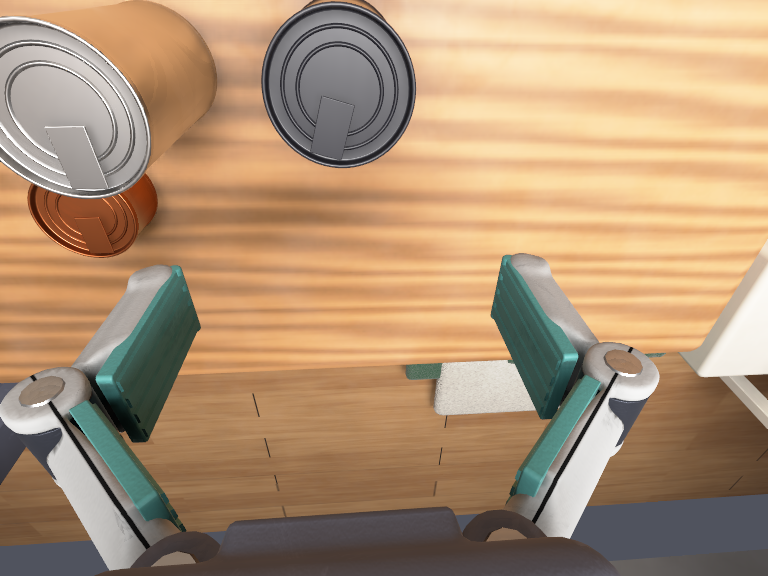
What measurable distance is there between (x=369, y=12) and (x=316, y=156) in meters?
0.059

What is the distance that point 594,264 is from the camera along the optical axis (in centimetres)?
32.9

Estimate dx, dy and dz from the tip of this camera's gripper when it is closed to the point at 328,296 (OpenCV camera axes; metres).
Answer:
(-0.031, 0.006, 0.194)

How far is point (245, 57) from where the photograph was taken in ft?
0.753

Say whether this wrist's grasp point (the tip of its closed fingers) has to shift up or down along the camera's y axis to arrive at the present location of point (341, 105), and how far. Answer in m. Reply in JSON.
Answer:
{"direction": "up", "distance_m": 0.076}

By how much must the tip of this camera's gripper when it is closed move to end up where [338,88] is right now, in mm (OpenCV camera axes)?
(-7, -82, 36)

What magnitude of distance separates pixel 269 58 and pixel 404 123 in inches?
2.28

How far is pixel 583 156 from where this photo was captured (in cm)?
27.6

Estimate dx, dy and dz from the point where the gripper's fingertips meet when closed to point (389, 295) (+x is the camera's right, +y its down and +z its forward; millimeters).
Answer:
(16, 5, 198)

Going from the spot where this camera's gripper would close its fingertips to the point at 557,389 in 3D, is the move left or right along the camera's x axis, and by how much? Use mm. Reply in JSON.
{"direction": "right", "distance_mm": 54}

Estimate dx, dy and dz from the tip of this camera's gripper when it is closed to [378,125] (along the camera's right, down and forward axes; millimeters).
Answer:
(9, -70, 46)

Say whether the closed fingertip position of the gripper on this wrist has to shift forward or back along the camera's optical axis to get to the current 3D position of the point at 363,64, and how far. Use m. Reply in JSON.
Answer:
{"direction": "forward", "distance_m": 0.032}

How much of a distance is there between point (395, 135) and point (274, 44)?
0.190 ft

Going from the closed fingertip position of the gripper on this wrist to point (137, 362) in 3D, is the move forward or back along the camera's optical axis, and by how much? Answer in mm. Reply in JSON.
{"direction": "back", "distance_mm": 37}

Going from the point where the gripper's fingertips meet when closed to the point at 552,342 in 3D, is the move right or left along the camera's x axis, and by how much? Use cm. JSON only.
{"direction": "right", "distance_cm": 5.2}

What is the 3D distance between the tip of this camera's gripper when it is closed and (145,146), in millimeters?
99

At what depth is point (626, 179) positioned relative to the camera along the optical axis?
0.946 feet

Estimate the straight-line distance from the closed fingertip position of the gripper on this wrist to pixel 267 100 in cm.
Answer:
9.0

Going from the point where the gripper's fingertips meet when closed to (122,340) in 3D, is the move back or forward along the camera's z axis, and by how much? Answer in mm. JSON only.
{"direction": "back", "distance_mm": 37}

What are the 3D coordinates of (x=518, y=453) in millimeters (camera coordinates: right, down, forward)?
(571, 702, 1798)
